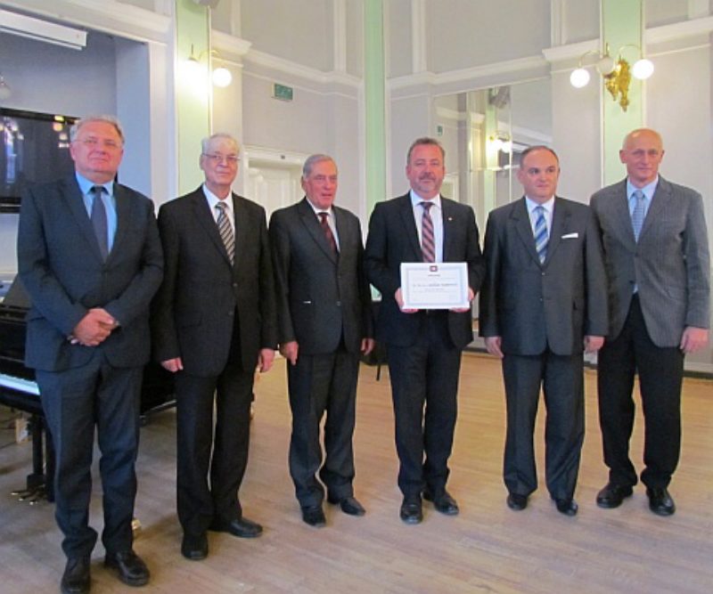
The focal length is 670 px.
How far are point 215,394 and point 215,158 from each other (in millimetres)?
1019

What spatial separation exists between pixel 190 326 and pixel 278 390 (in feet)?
10.6

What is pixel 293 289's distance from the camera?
9.04ft

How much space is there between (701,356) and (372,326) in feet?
14.8

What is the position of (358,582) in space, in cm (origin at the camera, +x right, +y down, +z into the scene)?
(1, 101, 237)

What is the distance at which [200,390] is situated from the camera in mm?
2502

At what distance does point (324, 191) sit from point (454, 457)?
1.82 metres

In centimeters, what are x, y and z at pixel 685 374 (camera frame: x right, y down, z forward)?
(302, 71, 613)

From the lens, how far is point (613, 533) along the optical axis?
273 cm

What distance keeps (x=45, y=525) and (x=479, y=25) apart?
6.64m

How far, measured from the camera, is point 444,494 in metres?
2.98

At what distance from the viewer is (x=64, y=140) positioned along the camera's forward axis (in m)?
5.49

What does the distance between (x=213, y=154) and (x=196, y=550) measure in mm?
1496

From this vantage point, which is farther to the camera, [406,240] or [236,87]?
[236,87]

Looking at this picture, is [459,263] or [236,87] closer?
[459,263]

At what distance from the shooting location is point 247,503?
10.2 feet

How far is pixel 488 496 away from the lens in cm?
315

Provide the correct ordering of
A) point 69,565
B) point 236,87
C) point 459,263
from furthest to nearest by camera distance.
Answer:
point 236,87 → point 459,263 → point 69,565

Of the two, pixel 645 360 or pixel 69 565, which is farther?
pixel 645 360

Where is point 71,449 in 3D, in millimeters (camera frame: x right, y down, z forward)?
(-958, 513, 2250)

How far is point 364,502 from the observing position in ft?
10.1

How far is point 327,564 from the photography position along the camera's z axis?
8.21 ft

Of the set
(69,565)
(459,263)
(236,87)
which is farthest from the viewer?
(236,87)
